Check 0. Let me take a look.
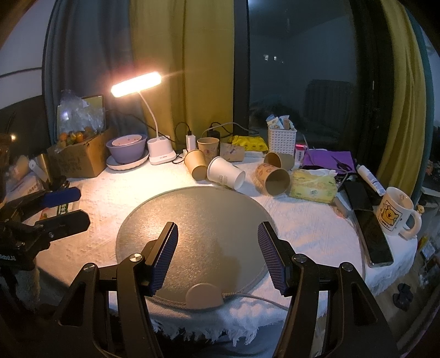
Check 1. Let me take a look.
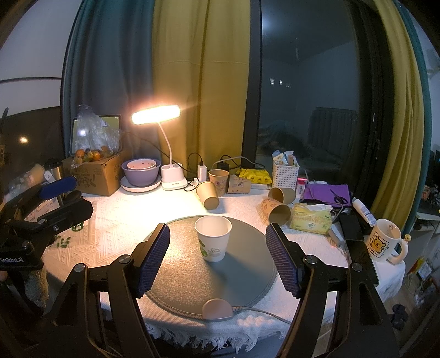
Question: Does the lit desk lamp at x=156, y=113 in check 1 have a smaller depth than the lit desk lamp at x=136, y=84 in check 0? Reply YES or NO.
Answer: NO

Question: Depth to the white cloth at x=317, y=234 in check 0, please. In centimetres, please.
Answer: roughly 28.4 centimeters

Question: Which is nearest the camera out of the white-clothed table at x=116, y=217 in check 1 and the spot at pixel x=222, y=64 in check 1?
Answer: the white-clothed table at x=116, y=217 in check 1

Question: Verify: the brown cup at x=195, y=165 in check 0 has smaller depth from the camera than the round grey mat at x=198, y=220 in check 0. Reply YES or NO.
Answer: NO

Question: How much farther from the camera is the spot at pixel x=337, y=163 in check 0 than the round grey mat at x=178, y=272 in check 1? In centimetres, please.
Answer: 17.6 centimeters

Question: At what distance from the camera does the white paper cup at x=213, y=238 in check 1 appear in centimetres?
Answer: roughly 29.8 centimeters

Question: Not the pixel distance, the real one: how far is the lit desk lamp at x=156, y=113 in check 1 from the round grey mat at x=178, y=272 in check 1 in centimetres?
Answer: roughly 43.8 centimeters

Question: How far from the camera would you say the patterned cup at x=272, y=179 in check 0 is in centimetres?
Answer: roughly 41.4 centimeters

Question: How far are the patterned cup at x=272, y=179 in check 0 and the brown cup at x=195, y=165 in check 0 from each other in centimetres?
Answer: roughly 20.9 centimeters

